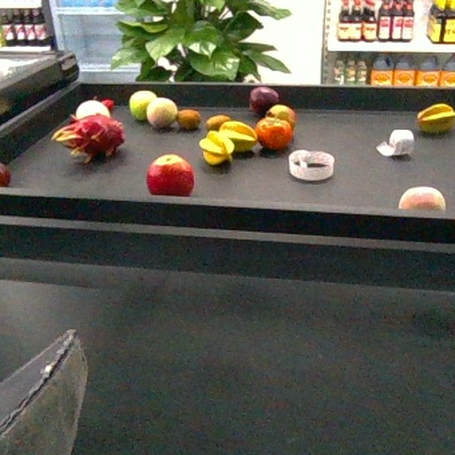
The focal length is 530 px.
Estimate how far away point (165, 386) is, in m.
0.65
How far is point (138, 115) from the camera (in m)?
1.47
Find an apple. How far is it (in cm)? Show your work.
Position in the image: (169, 174)
Edges: (148, 173), (193, 176)
Span in the image = sqrt((193 - 148)^2 + (176 - 173)^2) = 45 px
Actual span ≈ 9.0 cm
Depth = focal length * actual span / span in the image = 530 * 9.0 / 45 = 106.0 cm
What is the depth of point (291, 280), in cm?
82.4
